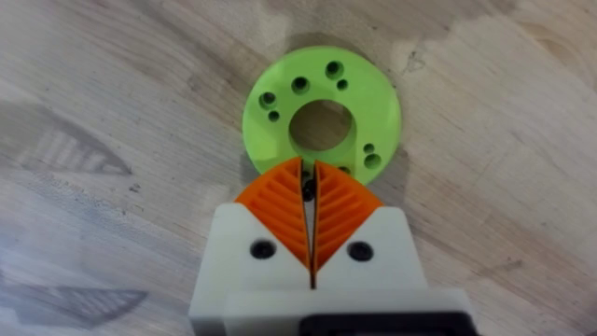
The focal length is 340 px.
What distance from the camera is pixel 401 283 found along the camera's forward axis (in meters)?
0.12

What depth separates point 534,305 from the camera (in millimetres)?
282

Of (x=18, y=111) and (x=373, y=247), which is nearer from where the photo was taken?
(x=373, y=247)

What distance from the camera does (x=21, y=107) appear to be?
19.9cm

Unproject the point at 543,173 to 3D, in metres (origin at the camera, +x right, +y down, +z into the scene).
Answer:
(0.163, 0.007, 0.230)

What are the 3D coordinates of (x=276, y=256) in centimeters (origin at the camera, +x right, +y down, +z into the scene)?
(-1.0, 3.6, 13.3)

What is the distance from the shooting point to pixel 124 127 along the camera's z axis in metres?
0.21

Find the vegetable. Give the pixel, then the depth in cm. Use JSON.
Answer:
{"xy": [321, 118], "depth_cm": 20.7}

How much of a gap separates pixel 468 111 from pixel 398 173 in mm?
57

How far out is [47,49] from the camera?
18.6 centimetres

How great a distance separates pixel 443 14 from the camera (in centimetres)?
18.7

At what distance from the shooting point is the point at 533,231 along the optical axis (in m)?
0.25

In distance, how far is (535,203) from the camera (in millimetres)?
240

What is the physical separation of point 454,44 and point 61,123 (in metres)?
0.23

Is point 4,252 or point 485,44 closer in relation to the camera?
point 485,44

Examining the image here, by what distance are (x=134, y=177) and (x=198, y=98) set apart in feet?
0.23

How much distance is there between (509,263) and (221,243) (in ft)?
0.76
